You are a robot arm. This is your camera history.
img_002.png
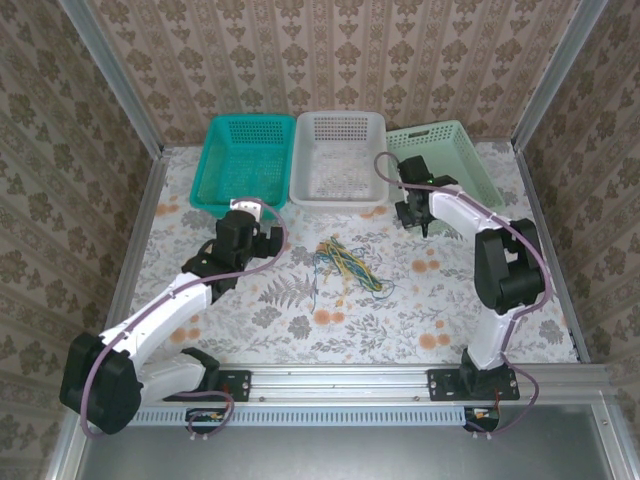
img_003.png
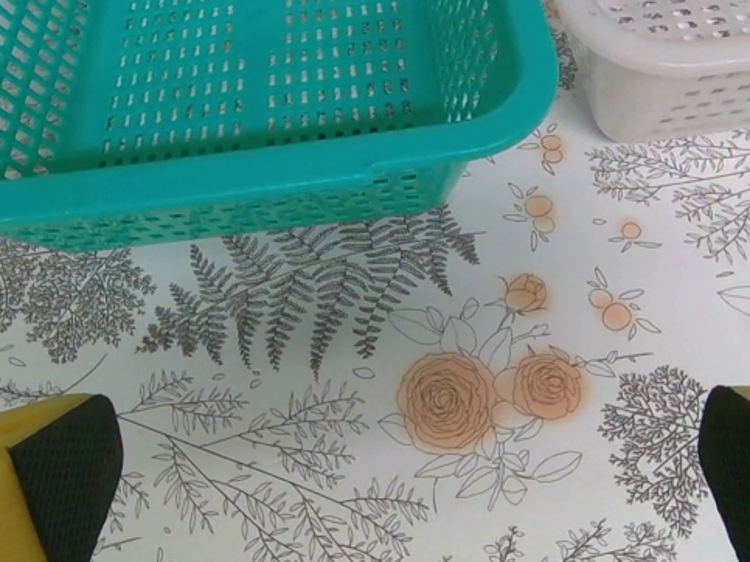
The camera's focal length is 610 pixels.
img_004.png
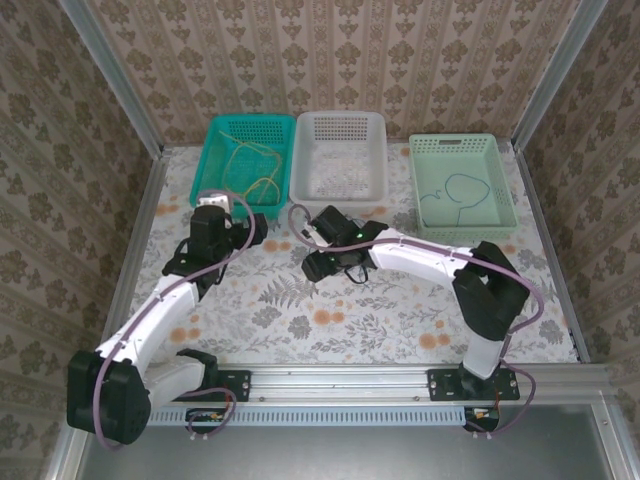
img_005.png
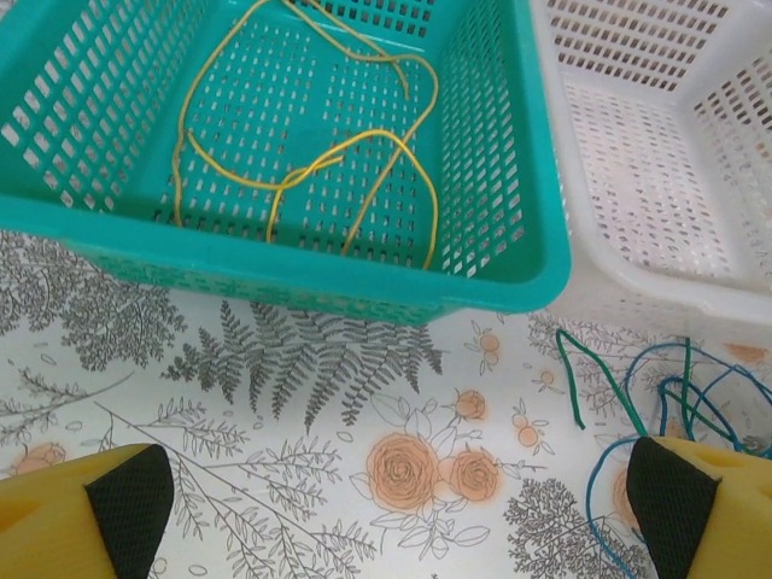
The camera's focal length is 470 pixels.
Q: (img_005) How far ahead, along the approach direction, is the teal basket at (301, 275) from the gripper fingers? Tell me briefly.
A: 9.2 centimeters more.
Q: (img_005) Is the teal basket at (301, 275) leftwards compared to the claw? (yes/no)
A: Yes.
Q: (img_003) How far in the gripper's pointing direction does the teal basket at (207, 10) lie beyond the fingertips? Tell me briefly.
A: 31.1 centimeters from the fingertips.
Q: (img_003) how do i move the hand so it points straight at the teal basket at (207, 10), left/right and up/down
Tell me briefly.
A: Just 12.0 centimeters left and 1.4 centimeters up.
